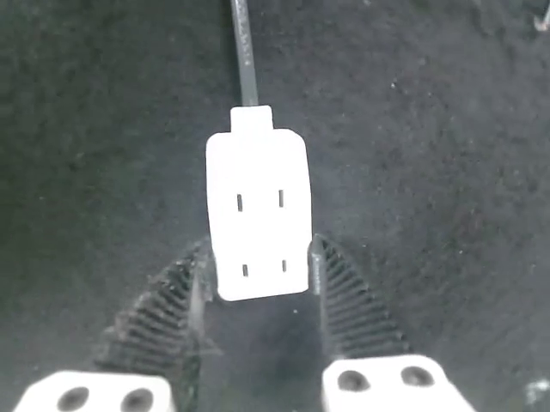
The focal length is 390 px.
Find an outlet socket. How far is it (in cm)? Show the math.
Pixel: (256, 193)
Endpoints: (250, 107), (267, 296)
Size in the image = √((267 - 250)² + (296 - 107)²) = 190 px
Actual size ≈ 5.9 cm
Depth = focal length · actual size / size in the image = 390 · 5.9 / 190 = 12.1 cm
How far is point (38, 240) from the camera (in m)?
0.121
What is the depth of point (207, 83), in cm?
11.8
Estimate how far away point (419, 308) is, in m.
0.146
